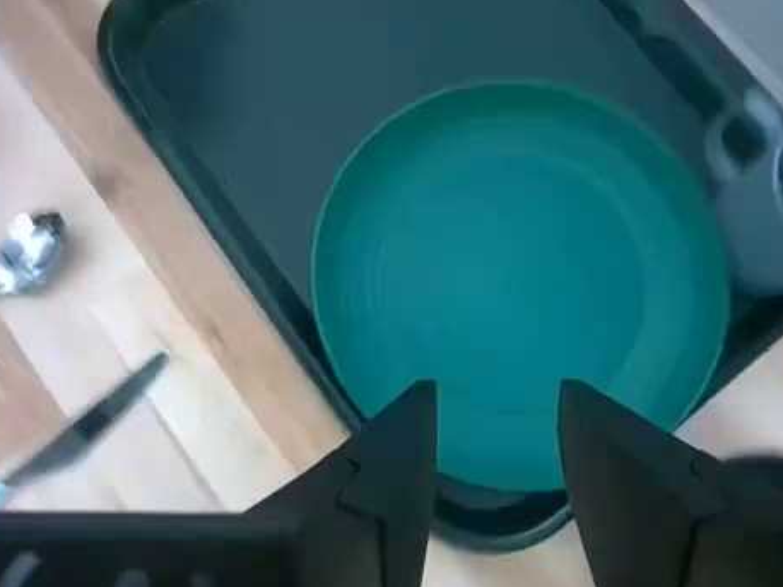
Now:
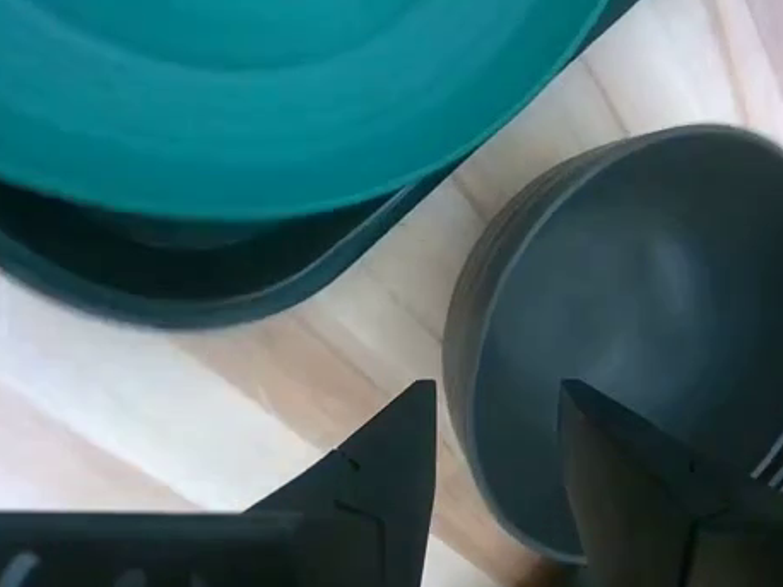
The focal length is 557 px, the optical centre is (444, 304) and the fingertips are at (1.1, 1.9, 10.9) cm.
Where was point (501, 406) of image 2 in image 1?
out of view
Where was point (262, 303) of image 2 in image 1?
[511, 543]
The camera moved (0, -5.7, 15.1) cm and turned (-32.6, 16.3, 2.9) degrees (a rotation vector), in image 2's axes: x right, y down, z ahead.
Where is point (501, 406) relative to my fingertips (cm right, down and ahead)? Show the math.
Match in image 1: out of view, so can't triangulate
Depth ≈ 21.7 cm
Right of the camera = (x - centre x) · depth / focal length = (501 - 444) · 21.7 / 557 = 2.2 cm
Down from the camera = (y - centre y) · depth / focal length = (406 - 304) · 21.7 / 557 = 4.0 cm
From the fingertips = (right, down, depth) - fingertips = (2.2, 4.0, 21.7) - (1.1, 1.9, 10.9) = (1.1, 2.1, 10.8) cm
Between the fingers? no
